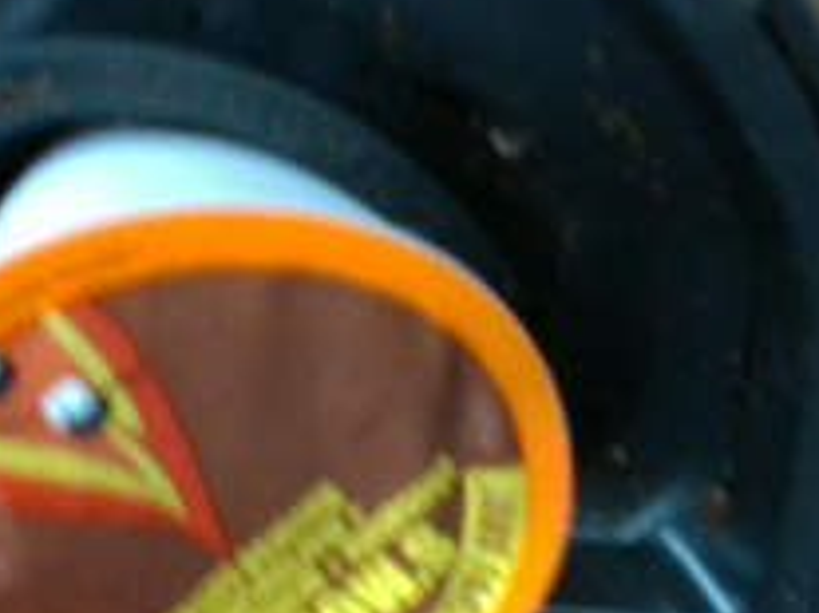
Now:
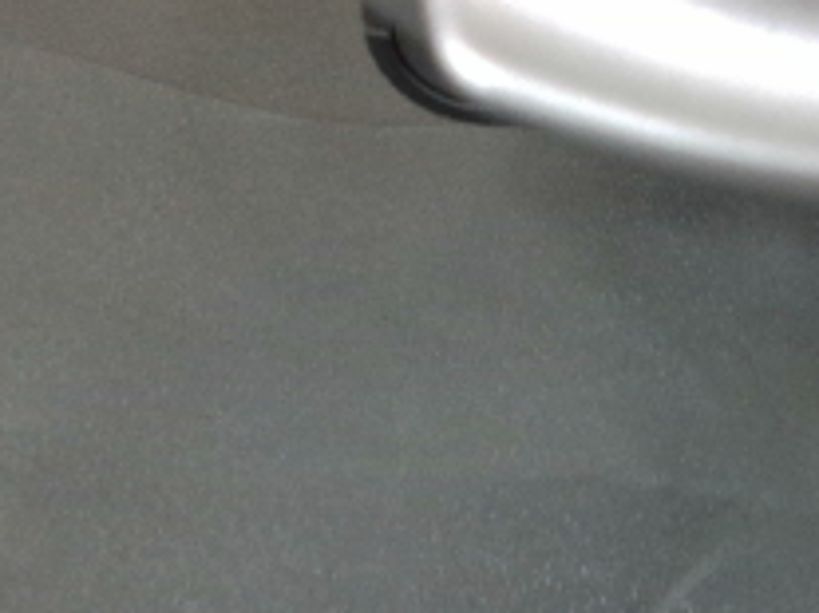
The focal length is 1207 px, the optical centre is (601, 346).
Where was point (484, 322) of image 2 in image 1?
out of view
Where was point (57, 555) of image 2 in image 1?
out of view
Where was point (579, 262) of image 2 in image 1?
out of view
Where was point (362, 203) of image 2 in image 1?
out of view
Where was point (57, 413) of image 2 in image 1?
out of view
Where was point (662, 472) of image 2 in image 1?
out of view
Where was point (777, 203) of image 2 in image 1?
out of view
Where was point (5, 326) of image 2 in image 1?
out of view
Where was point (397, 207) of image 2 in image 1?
out of view
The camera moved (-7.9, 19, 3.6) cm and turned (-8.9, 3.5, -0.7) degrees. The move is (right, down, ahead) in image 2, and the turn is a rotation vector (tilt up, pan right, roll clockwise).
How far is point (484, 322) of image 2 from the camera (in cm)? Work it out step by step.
In image 1: out of view, so can't triangulate
Depth ≈ 32.2 cm
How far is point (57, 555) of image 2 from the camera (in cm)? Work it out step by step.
In image 1: out of view, so can't triangulate
Depth ≈ 27.3 cm
